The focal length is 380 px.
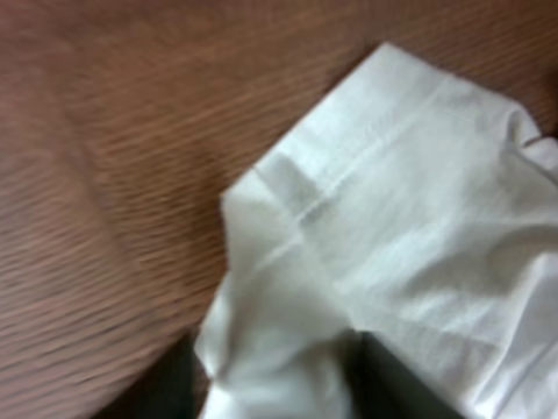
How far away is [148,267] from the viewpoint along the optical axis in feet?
0.364

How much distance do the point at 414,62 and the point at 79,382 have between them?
14.2 cm

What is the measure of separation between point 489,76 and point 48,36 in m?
0.137

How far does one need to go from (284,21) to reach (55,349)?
0.115 m

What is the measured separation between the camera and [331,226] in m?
0.117

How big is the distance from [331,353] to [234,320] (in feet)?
0.096

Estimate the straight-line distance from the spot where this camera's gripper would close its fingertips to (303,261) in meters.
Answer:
0.026

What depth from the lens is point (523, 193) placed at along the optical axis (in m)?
0.126

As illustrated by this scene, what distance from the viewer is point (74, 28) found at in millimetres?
98

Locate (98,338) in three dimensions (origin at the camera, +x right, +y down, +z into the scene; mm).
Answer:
(-53, 38, 110)

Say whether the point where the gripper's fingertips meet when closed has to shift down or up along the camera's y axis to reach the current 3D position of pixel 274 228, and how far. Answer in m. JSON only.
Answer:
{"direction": "up", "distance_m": 0.029}

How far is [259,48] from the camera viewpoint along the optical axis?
0.359 feet

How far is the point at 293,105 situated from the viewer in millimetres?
114

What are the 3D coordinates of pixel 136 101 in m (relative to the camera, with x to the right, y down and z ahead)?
(-0.039, -0.029, 0.104)

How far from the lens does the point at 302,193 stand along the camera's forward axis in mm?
115

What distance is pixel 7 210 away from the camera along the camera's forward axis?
0.100 metres

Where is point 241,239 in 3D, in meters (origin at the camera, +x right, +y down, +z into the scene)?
(-0.011, 0.009, 0.109)

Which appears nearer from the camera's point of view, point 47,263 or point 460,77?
point 47,263

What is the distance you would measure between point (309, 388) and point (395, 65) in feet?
0.322

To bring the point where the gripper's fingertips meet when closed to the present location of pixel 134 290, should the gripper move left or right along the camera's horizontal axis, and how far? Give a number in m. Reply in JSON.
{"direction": "left", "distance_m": 0.044}

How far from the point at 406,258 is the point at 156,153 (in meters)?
0.084

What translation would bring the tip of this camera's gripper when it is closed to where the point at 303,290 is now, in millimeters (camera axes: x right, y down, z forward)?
(6, -12, 9)

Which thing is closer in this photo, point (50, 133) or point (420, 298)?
point (50, 133)

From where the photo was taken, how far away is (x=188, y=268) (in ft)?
0.373
